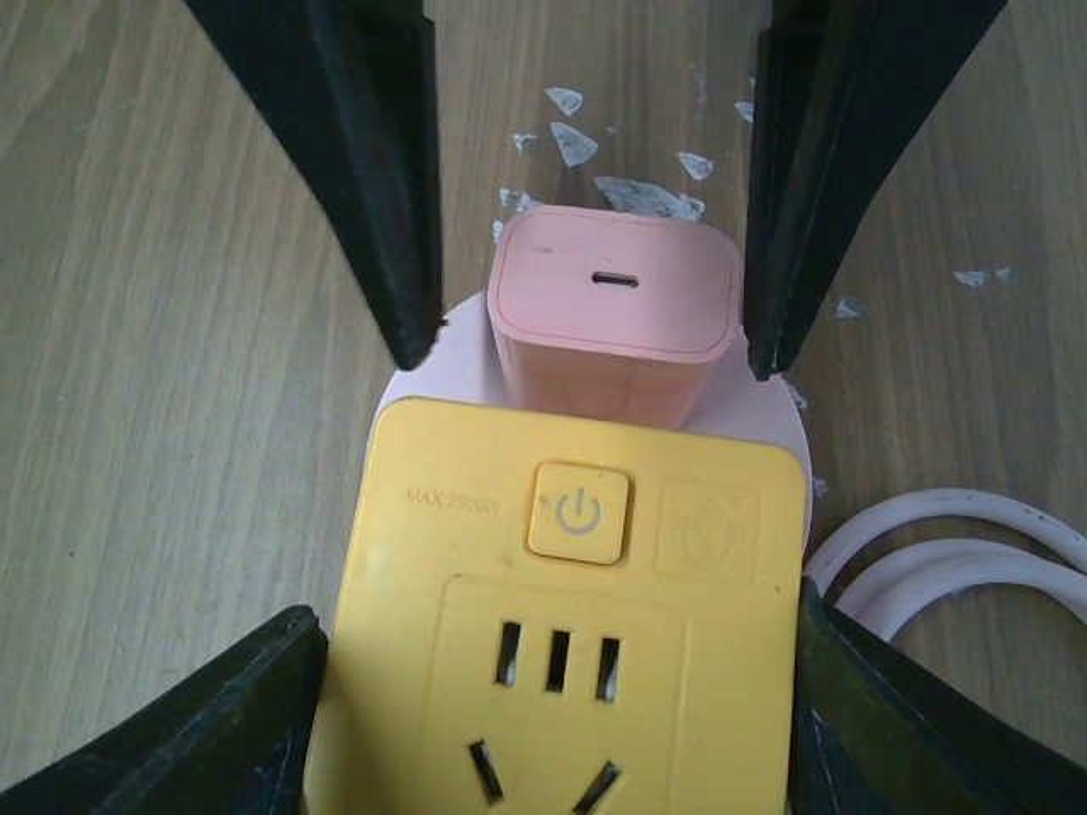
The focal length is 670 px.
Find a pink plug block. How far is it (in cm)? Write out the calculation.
Location: (613, 306)
Edge pixels: (489, 299), (739, 333)
Size in the image = sqrt((739 - 489)^2 + (333 - 299)^2) = 252 px
Actual size: about 4.2 cm
Depth = focal length * actual size / size in the image = 670 * 4.2 / 252 = 11.2 cm
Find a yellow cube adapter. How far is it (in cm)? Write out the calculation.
Location: (564, 632)
Edge pixels: (339, 605), (793, 635)
Size in the image = sqrt((793 - 339)^2 + (635 - 605)^2) = 455 px
Actual size: about 5.7 cm
Depth = focal length * actual size / size in the image = 670 * 5.7 / 455 = 8.4 cm
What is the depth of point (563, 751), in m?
0.080
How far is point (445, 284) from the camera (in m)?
0.193
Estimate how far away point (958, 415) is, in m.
0.183
